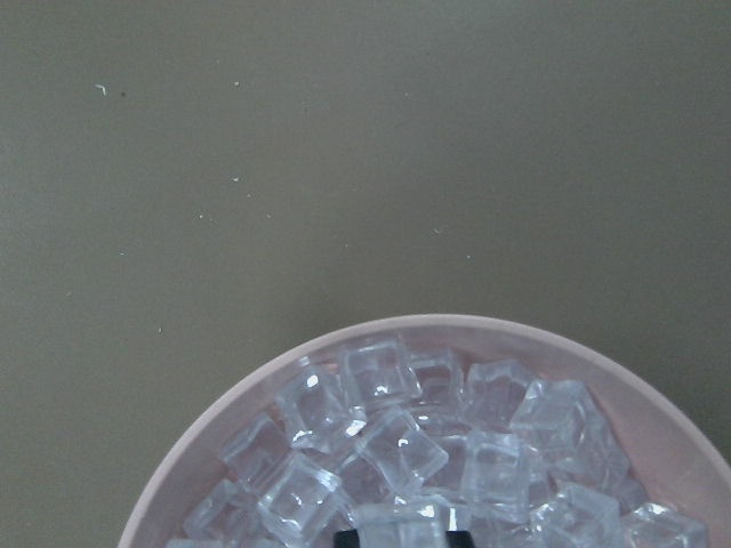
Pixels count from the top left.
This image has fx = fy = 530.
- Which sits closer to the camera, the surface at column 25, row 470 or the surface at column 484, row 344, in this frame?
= surface at column 484, row 344
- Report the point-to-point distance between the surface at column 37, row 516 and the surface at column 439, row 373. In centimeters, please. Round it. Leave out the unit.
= 21
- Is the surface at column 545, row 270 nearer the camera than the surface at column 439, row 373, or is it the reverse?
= surface at column 439, row 373
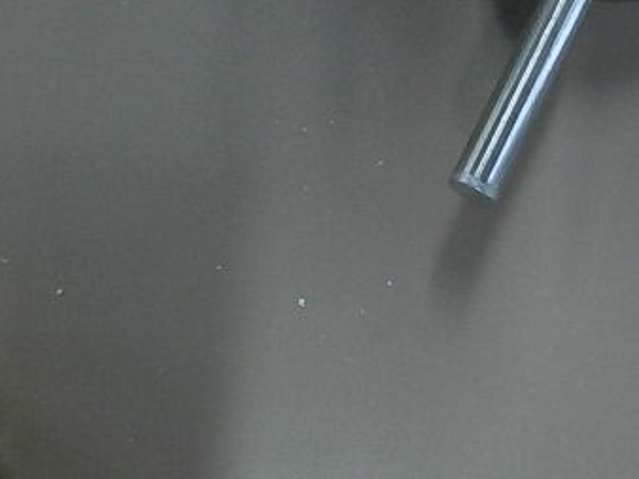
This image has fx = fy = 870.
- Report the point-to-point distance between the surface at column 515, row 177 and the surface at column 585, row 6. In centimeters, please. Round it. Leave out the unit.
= 8
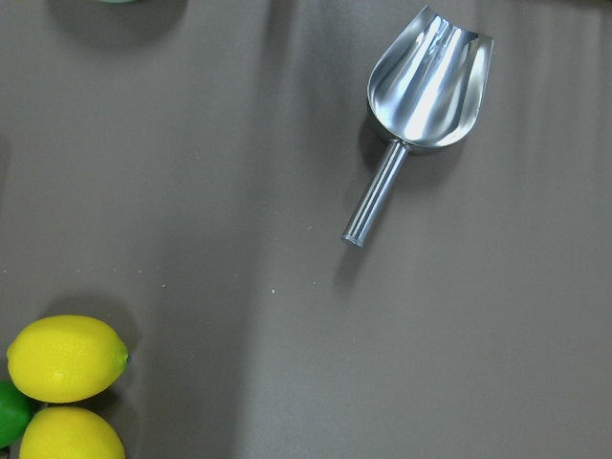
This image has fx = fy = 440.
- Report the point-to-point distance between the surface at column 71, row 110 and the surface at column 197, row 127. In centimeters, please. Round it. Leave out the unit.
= 12
